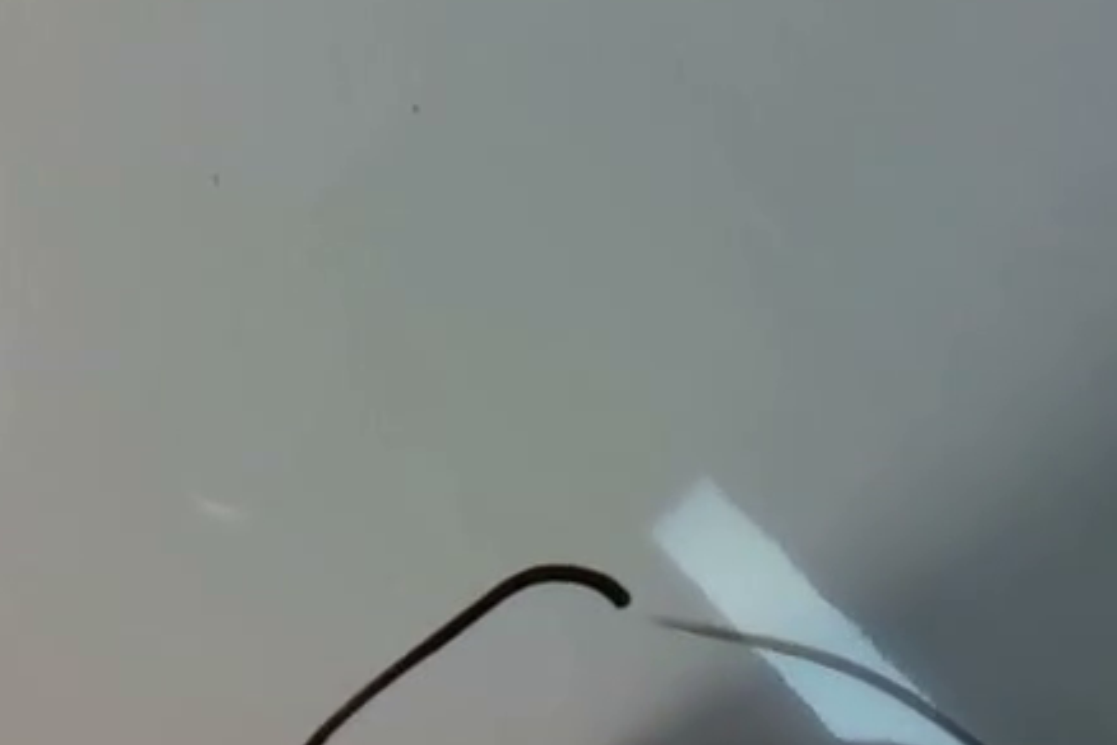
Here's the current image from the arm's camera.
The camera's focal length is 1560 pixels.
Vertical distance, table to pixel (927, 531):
0.000 meters
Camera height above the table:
0.191 meters
